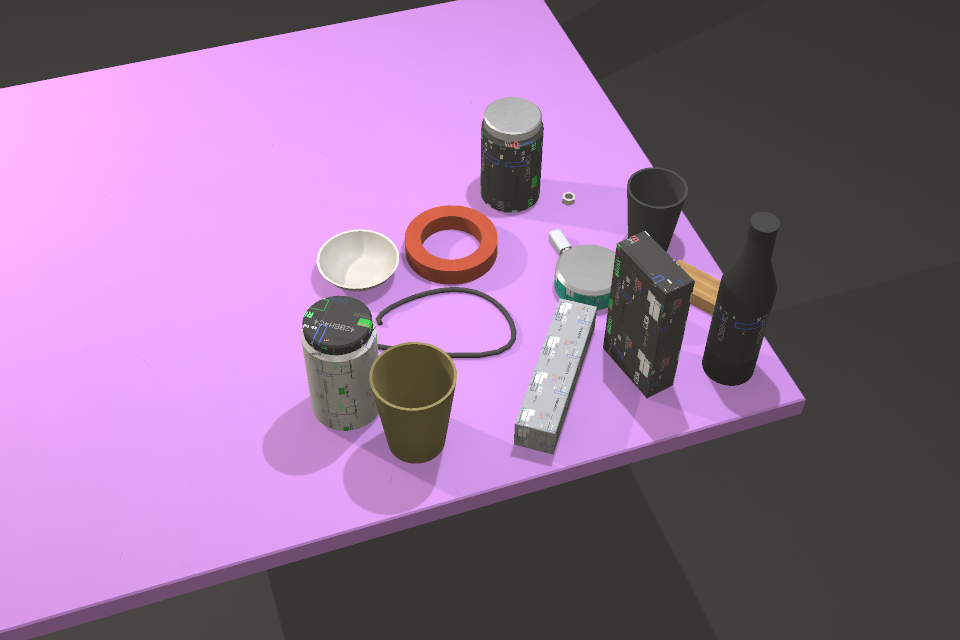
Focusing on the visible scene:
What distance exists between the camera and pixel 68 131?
65.54 inches

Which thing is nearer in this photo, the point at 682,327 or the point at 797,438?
the point at 682,327

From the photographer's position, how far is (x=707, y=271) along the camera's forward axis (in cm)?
150.1

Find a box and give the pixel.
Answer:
(647, 313)

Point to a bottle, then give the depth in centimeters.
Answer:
(743,306), 128.3 centimeters

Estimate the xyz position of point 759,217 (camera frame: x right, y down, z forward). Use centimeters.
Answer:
(28.4, -10.4, 123.3)

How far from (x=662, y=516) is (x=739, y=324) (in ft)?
3.135

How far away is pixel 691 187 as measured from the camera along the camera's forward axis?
2768mm

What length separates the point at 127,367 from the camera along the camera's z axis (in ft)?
4.570

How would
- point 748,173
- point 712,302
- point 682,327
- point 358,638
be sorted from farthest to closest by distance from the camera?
point 748,173, point 358,638, point 712,302, point 682,327

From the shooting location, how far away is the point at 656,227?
4.805 ft

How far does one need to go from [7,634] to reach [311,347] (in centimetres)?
40.5

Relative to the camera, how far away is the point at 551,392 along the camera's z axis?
1325mm

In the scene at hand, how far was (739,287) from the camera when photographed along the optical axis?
50.18 inches

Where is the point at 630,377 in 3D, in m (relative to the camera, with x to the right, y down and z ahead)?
(0.172, 0.066, 1.384)

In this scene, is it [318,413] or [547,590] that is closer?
[318,413]

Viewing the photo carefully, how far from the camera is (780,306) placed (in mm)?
2530

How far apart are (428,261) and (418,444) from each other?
0.935 ft

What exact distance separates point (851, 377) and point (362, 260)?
1278 millimetres
